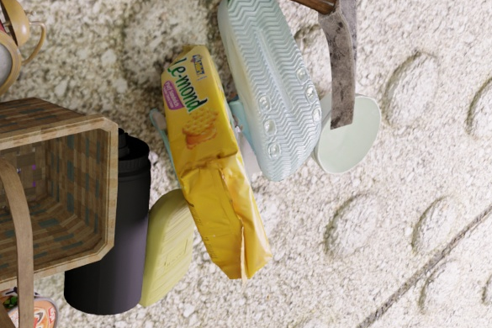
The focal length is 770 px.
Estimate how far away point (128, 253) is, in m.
0.774
